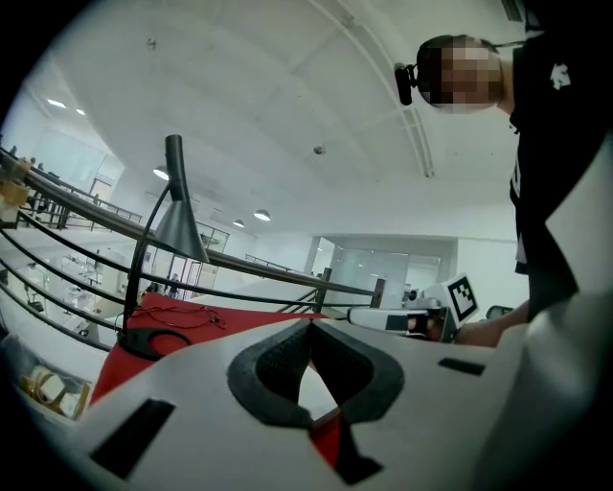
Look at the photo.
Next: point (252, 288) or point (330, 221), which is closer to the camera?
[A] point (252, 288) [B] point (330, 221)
A

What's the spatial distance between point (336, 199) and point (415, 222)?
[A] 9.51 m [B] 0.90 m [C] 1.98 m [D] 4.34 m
C

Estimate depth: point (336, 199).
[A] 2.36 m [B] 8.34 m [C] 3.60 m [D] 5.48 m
C

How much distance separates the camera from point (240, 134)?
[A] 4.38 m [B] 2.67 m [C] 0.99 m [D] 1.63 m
B

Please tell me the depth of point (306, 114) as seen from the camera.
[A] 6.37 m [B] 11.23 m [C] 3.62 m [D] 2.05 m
D

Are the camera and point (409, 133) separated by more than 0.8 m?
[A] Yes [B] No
A

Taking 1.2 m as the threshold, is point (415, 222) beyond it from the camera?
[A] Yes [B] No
A

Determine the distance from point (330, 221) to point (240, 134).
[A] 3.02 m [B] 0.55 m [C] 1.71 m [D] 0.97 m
A

